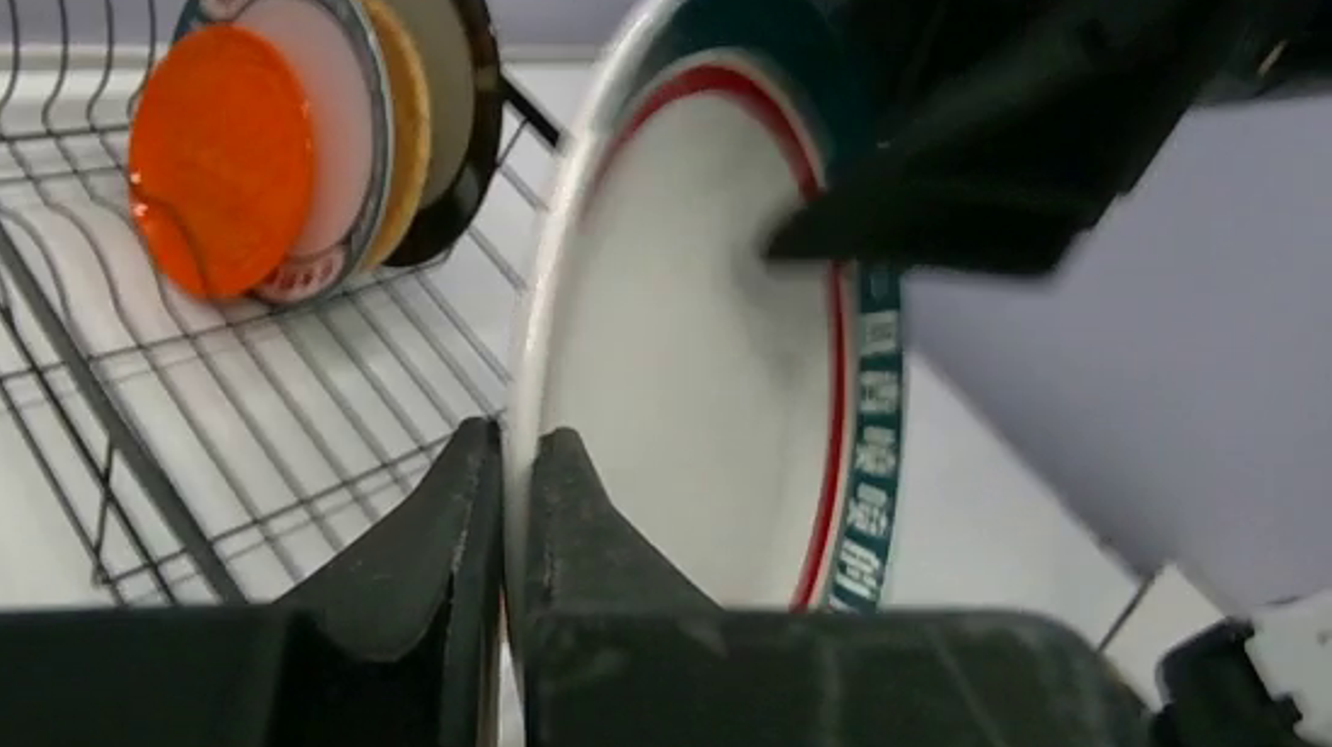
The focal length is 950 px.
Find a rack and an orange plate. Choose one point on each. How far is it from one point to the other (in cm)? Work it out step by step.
Rack: pixel (219, 445), depth ≈ 48.8 cm
Orange plate: pixel (224, 132), depth ≈ 51.9 cm
Gap in the image plane ≈ 16.8 cm
Depth gap = 51.9 - 48.8 = 3.1 cm
Distance = √(gap in the image plane² + depth gap²) = √(16.8² + 3.1²) = 17.1 cm
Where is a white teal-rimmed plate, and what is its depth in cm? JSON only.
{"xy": [731, 386], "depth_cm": 21.8}
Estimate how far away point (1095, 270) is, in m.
0.80
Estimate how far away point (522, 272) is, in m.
0.70
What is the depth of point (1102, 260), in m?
0.80
